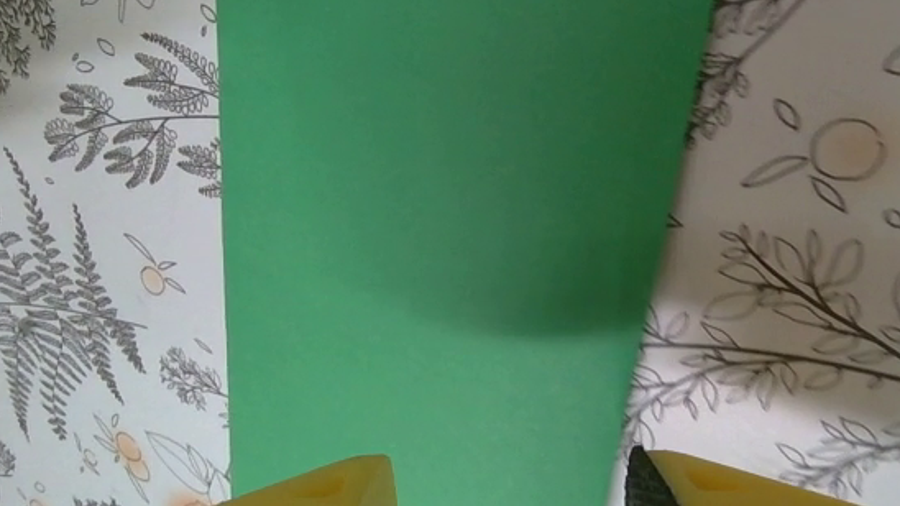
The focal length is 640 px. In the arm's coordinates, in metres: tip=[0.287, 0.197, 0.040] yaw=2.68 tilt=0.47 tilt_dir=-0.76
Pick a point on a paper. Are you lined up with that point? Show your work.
Paper: at (836, 339)
Where the gripper would land: (583, 383)
Error right in the image ≈ 0.041 m
Error up in the image ≈ 0.017 m
Image right, in the arm's axes = (cos(yaw), sin(yaw)) = (cos(2.68), sin(2.68)) = (-0.895, 0.445)
Image up, in the arm's axes = (-sin(yaw), cos(yaw)) = (-0.445, -0.895)
Move = error right * image right + error up * image up = 0.041 * (-0.895, 0.445) + 0.017 * (-0.445, -0.895) = (-0.044, 0.003) m
Goal = tip + move = (0.287, 0.197) + (-0.044, 0.003) = (0.243, 0.200) m
Length of the move = sqrt((-0.044)^2 + 0.003^2) = 0.044 m
Lined up (within 0.02 m)? 0.044 >= 0.02, so no
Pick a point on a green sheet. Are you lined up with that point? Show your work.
Green sheet: at (463, 23)
Where the gripper would land: (583, 383)
Error right in the image ≈ -0.022 m
Error up in the image ≈ 0.064 m
Image right, in the arm's axes = (cos(yaw), sin(yaw)) = (cos(2.68), sin(2.68)) = (-0.895, 0.445)
Image up, in the arm's axes = (-sin(yaw), cos(yaw)) = (-0.445, -0.895)
Move = error right * image right + error up * image up = -0.022 * (-0.895, 0.445) + 0.064 * (-0.445, -0.895) = (-0.009, -0.067) m
Goal = tip + move = (0.287, 0.197) + (-0.009, -0.067) = (0.278, 0.130) m
Length of the move = sqrt((-0.009)^2 + (-0.067)^2) = 0.068 m
Lined up (within 0.02 m)? 0.068 >= 0.02, so no
